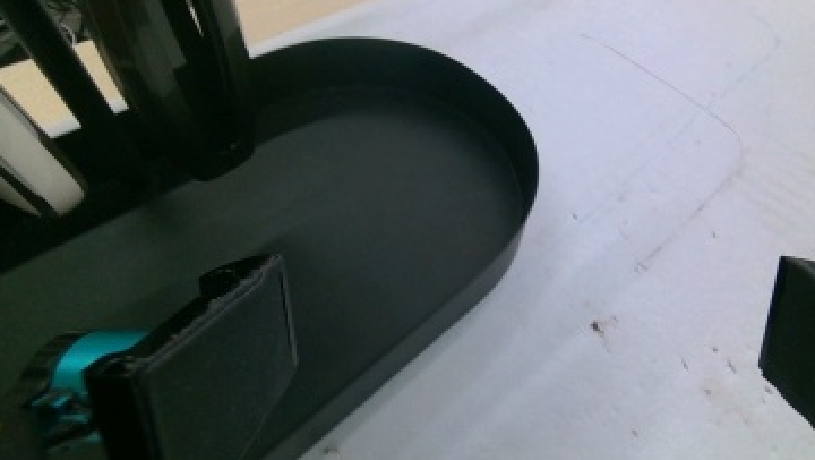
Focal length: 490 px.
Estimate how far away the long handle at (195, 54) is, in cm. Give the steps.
Actual size ≈ 3.7 cm
Opposite edges: (119, 86), (240, 37)
Apparent size = √((240 − 119)² + (86 − 37)²) = 131 px
Depth = focal length × actual size ÷ apparent size = 490 × 3.7 ÷ 131 = 13.8 cm
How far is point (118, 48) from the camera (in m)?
0.133
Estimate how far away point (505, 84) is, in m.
0.289
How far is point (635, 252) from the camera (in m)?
0.232
